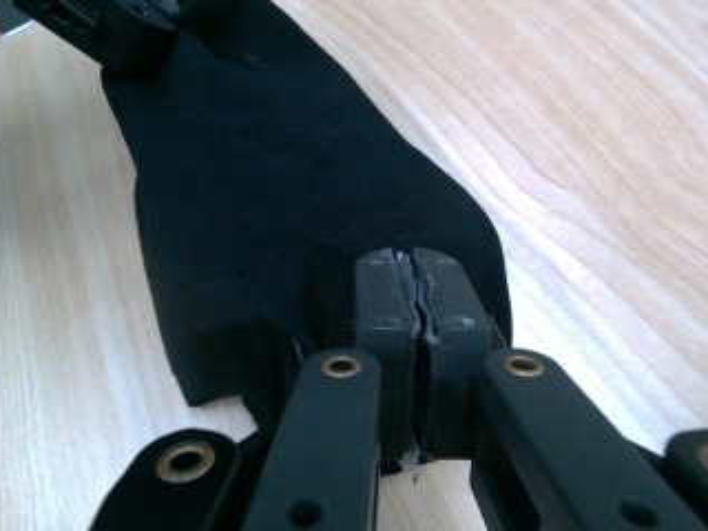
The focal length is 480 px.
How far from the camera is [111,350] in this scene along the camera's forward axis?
0.18 meters

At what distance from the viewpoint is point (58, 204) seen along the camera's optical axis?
0.22 metres

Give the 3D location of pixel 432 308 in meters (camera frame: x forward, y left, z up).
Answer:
(0.081, -0.013, -0.007)

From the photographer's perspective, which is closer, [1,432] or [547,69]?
[1,432]

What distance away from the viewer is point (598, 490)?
0.05 meters

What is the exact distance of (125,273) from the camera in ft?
0.64

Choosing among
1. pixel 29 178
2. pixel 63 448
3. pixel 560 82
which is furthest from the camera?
pixel 29 178

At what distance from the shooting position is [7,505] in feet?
0.53

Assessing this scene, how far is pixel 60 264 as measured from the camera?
203 mm

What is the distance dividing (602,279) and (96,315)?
0.18 m

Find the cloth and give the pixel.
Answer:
(273,189)

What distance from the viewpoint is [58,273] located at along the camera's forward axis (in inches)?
7.93

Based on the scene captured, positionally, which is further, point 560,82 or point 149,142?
point 560,82

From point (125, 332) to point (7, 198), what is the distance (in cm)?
10.8

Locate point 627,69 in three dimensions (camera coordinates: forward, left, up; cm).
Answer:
(19.1, -11.1, 7.9)

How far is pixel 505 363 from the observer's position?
71 millimetres

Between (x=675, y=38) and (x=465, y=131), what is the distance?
9.6cm

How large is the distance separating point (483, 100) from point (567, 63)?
0.04 m
